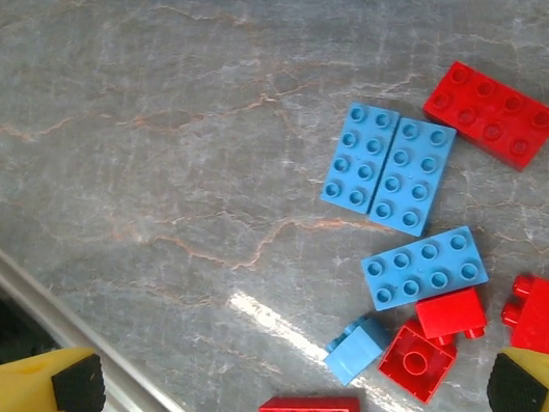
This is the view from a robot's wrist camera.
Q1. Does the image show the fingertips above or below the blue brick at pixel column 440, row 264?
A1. below

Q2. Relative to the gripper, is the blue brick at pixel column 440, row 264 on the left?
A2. no

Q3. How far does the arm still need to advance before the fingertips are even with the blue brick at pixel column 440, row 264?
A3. ~12.0 cm

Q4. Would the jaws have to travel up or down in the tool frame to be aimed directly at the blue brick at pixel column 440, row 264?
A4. down

